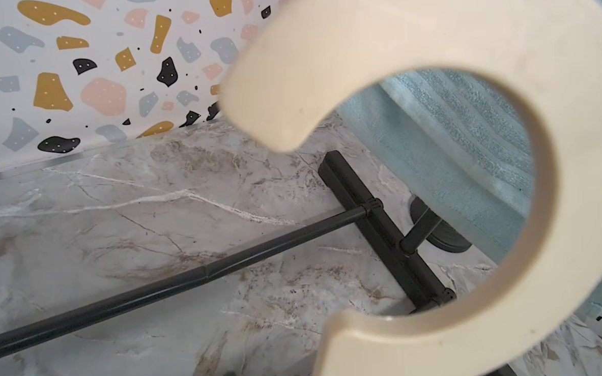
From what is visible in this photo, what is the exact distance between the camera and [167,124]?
0.569 metres

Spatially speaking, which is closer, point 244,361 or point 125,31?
point 244,361

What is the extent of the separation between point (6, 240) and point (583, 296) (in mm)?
486

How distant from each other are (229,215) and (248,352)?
0.175 meters

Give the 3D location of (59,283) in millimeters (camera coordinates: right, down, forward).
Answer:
(-255, 94, 359)

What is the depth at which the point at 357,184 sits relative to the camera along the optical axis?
535 millimetres

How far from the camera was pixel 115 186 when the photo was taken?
45.4 centimetres

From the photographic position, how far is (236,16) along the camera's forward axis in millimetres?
527

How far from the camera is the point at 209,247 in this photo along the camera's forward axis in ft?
1.428

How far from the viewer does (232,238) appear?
45.2 cm

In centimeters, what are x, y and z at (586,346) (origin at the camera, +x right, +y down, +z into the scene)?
(42.3, 21.9, 50.1)

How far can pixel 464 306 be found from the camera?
6.9 centimetres

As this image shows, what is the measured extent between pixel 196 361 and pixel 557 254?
361 mm

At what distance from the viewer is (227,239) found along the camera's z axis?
0.450 m

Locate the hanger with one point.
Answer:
(585,132)

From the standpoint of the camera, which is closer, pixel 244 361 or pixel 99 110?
pixel 244 361

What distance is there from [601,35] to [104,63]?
1.684ft

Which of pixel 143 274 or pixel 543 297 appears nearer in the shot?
pixel 543 297
